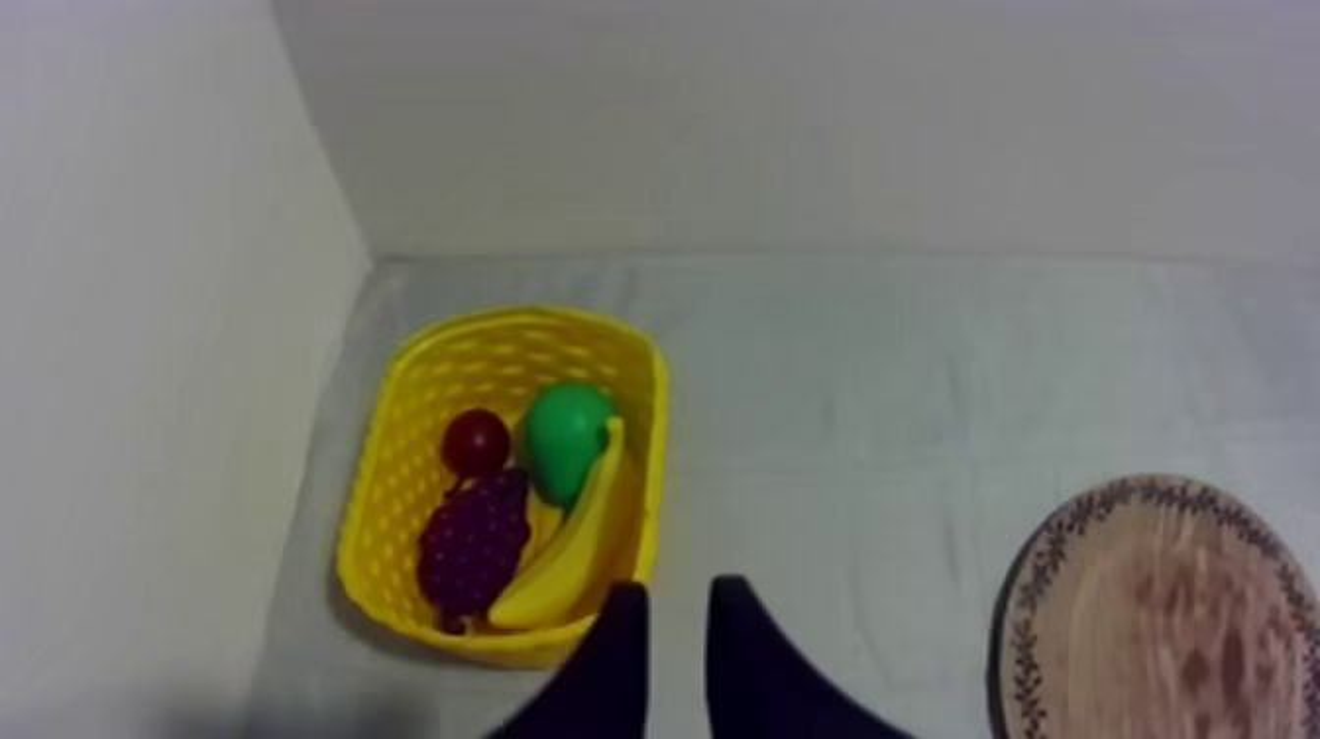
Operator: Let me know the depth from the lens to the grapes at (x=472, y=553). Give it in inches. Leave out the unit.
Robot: 18.5
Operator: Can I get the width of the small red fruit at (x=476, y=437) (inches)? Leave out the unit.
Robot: 1.9
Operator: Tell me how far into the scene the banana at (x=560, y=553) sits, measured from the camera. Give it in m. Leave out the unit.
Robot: 0.472
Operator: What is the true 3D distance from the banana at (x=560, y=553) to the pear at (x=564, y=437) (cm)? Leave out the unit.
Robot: 7.9
